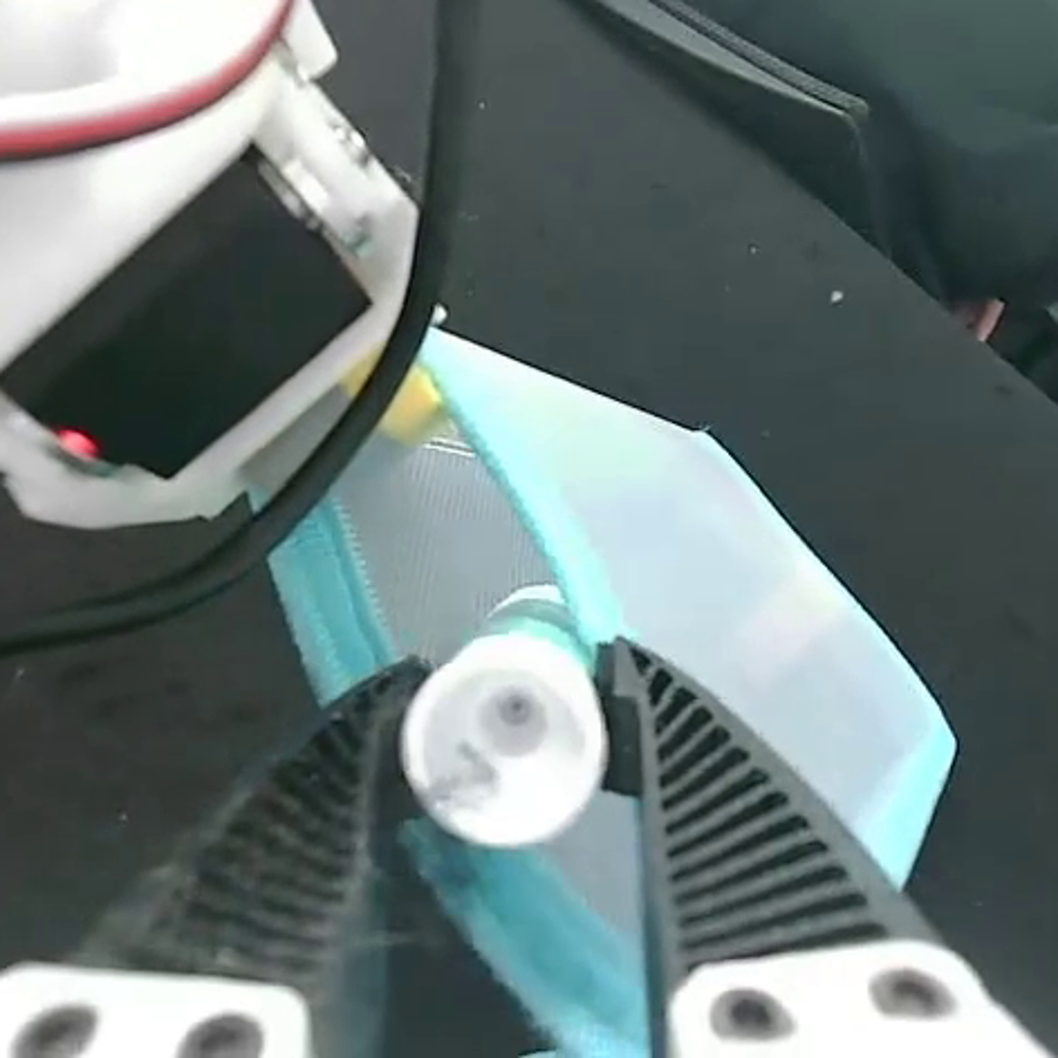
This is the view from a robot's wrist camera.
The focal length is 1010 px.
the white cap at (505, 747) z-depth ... 11.5 cm.
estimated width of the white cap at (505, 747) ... 2.2 cm.
